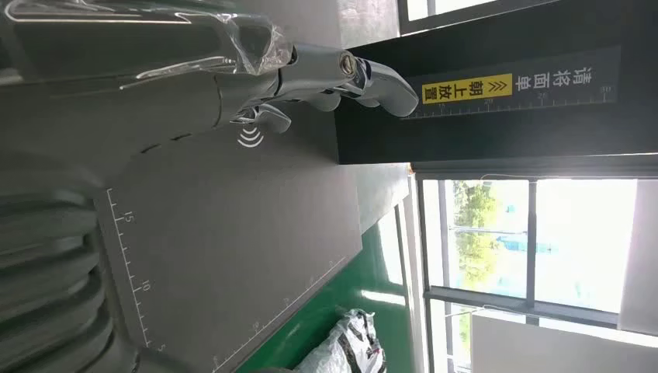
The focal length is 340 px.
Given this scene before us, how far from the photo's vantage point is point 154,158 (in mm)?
225

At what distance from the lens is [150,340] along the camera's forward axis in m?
0.217

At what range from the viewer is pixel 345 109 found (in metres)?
0.449

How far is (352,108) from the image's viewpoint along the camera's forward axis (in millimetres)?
443
